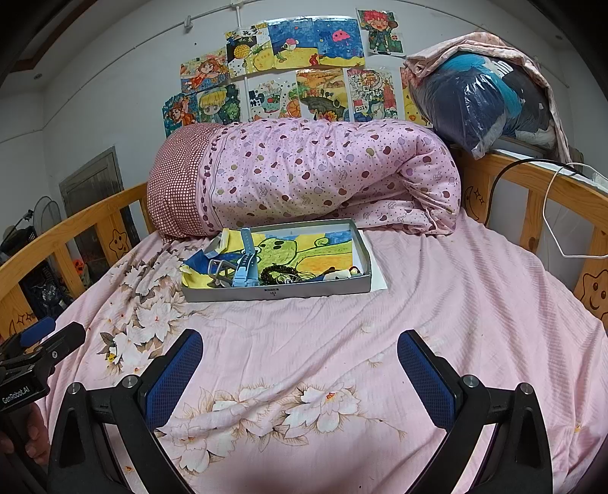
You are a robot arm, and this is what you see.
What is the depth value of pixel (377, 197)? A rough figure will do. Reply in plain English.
Depth: 58 centimetres.
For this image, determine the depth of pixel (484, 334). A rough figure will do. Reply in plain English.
It's about 23 centimetres away.
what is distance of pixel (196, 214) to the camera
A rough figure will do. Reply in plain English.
Looks like 60 centimetres.
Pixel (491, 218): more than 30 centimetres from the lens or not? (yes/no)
Yes
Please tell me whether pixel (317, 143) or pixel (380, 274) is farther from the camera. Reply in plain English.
Pixel (317, 143) is farther.
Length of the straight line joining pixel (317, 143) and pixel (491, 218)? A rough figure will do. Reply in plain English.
I'd say 49 centimetres.
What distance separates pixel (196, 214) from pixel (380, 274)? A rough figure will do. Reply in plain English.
Best guess: 51 centimetres.
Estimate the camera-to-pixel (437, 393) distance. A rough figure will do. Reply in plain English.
I'd estimate 7 centimetres.
